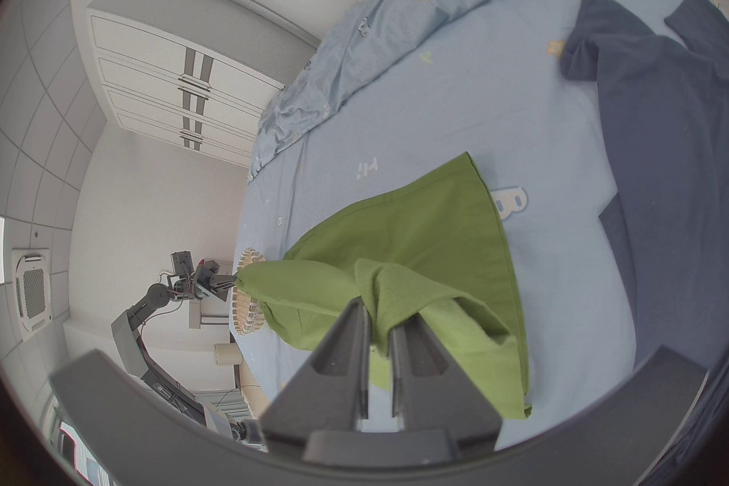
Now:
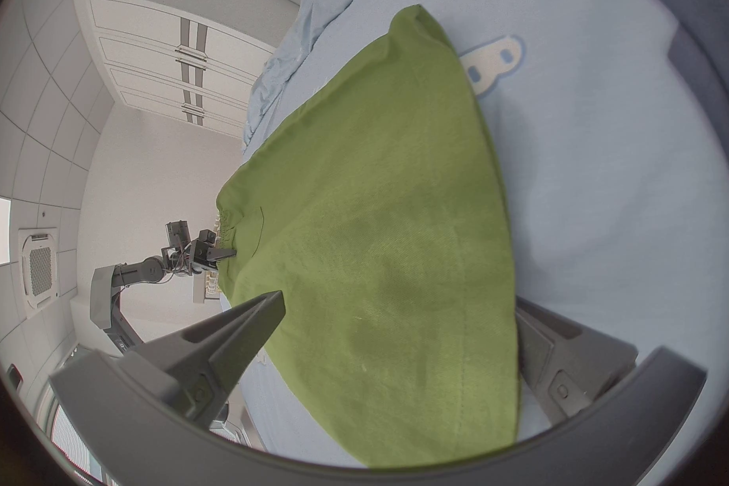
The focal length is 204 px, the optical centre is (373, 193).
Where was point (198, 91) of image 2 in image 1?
[198, 118]
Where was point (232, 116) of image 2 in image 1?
[230, 143]
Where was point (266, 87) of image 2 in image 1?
[282, 130]
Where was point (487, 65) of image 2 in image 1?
[506, 202]
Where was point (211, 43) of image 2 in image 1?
[216, 75]
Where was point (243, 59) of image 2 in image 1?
[246, 92]
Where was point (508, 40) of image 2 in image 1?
[520, 190]
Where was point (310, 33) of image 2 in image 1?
[338, 96]
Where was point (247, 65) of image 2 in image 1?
[251, 97]
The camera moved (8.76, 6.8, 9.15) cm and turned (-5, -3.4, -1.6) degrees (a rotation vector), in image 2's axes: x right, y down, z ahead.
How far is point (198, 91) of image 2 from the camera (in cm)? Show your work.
In image 1: (198, 118)
Lens distortion: too large to triangulate
Depth by eye: about 127.5 cm
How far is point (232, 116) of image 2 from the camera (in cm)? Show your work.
In image 1: (230, 143)
Lens distortion: too large to triangulate
Depth by eye: about 168.1 cm
